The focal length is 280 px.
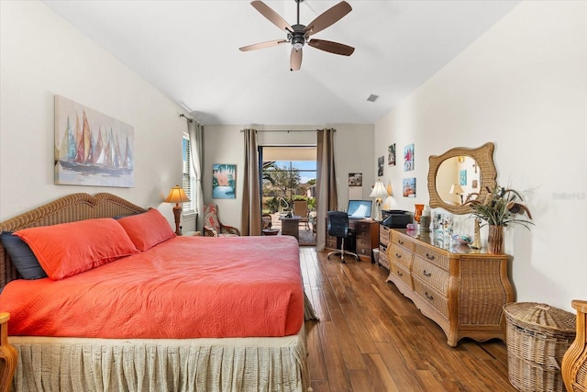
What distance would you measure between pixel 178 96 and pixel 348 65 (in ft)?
9.17

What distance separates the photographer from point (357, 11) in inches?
118

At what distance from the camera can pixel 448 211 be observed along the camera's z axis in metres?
3.33

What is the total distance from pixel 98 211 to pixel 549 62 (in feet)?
13.4

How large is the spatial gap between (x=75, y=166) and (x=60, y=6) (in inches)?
53.5

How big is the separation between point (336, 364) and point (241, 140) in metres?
5.09

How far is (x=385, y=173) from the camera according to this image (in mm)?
5641

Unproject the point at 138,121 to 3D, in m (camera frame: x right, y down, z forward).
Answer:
(-2.03, -0.98, 3.69)

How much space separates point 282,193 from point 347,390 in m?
6.52

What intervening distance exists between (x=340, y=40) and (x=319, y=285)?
325cm

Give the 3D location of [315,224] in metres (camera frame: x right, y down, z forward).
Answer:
(0.52, 0.66, 6.49)

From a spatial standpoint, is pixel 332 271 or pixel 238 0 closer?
pixel 238 0

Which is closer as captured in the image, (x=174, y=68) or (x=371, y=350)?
(x=371, y=350)

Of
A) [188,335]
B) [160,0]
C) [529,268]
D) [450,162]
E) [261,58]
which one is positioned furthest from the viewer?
[261,58]

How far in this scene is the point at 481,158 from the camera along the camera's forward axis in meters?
2.78

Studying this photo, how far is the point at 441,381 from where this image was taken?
193 centimetres

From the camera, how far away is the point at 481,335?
2.35 m

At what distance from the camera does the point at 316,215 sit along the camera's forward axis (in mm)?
6211

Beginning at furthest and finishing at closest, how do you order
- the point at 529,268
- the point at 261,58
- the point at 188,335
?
the point at 261,58, the point at 529,268, the point at 188,335

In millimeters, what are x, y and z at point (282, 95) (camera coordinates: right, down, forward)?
(-219, -1928, 5367)

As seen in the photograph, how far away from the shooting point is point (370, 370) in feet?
6.74

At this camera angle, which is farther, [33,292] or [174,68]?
[174,68]

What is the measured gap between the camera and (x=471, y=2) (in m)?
2.44
